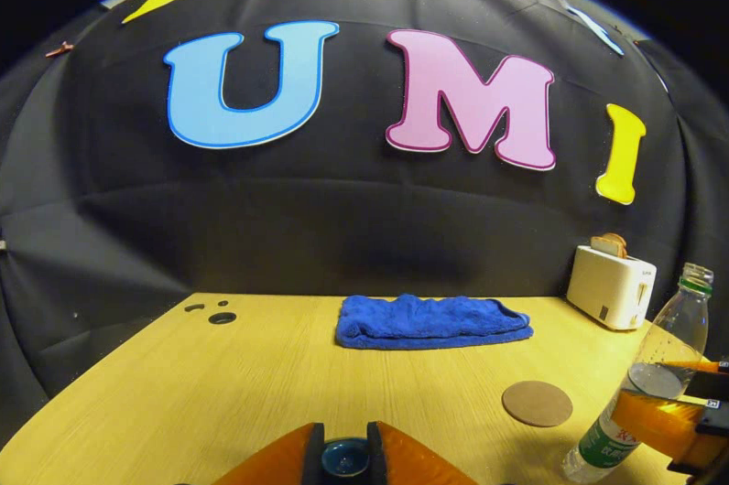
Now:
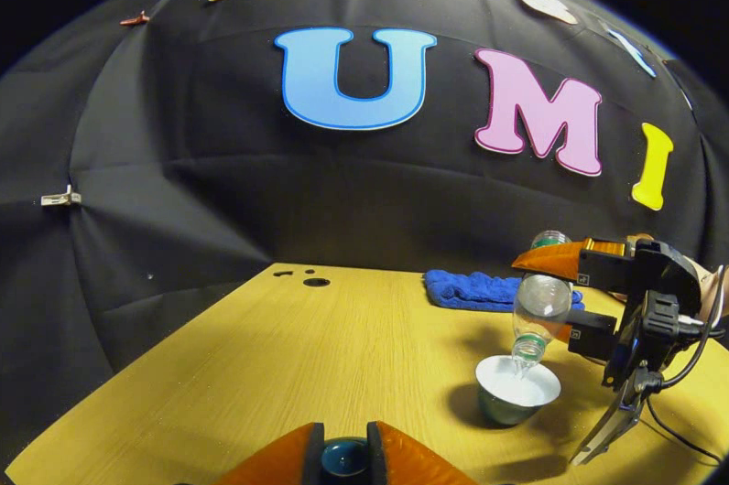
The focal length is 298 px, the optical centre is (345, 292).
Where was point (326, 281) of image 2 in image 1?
[233, 316]
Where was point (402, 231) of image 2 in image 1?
[311, 254]
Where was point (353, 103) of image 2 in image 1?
[238, 116]
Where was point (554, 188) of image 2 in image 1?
[495, 189]
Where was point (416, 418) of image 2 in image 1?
out of view
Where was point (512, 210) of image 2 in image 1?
[442, 220]
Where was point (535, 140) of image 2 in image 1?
[465, 132]
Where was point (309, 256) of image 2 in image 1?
[226, 285]
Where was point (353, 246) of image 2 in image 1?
[261, 274]
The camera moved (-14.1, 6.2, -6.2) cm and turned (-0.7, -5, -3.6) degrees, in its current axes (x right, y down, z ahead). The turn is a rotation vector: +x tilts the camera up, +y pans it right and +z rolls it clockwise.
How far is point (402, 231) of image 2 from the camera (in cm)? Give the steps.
Same point in image 1: (311, 254)
Lens distortion: too large to triangulate
Depth: about 65.5 cm
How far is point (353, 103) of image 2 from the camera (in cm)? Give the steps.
Same point in image 1: (238, 116)
Lens distortion: too large to triangulate
Depth: about 48.4 cm
